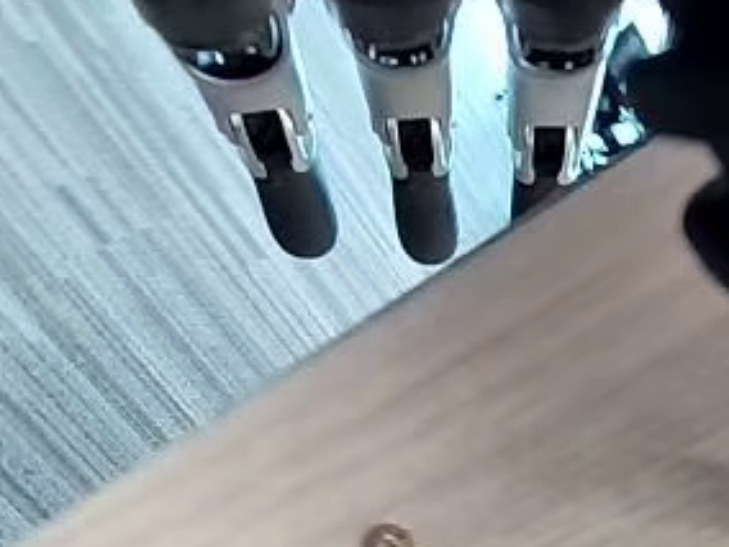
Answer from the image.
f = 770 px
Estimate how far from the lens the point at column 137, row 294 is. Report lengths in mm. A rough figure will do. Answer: 1240mm
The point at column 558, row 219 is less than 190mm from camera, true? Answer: yes
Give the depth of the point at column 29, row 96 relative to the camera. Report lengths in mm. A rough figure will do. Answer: 1314mm
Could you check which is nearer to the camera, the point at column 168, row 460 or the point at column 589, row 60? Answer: the point at column 168, row 460
